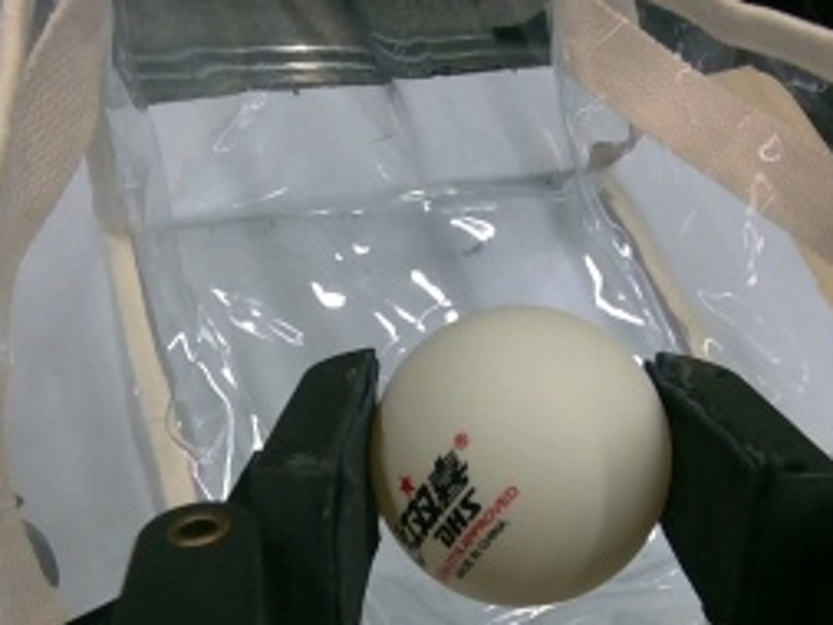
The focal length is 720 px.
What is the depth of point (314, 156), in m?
0.343
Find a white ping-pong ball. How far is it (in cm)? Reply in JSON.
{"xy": [521, 435], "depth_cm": 7.6}
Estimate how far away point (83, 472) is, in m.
0.262
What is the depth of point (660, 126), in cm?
23.9
